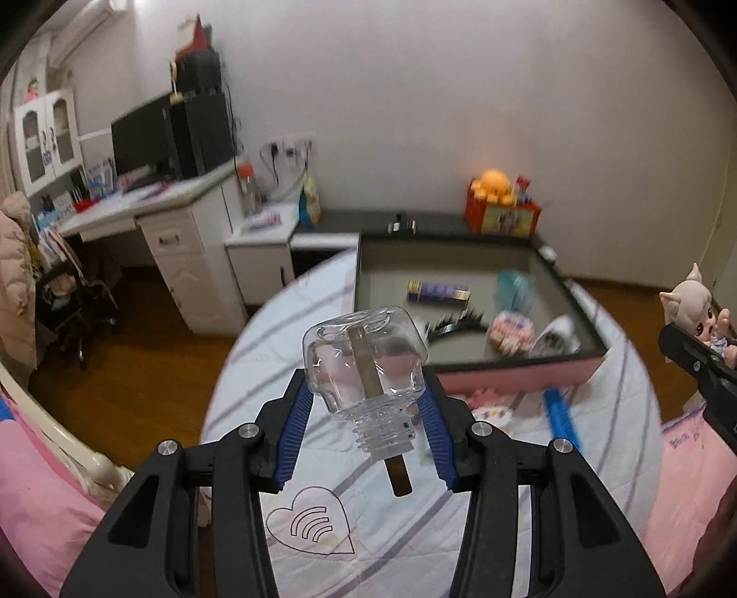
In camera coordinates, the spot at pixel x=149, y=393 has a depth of 98.3 cm.
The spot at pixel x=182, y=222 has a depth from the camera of 86.2 cm.
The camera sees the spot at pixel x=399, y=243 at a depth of 39.9 cm.
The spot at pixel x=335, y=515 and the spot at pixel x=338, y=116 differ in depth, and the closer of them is the spot at pixel x=335, y=515.
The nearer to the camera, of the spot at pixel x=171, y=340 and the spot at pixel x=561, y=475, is the spot at pixel x=561, y=475.
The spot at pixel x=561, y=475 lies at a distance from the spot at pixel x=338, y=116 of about 135.3 cm.
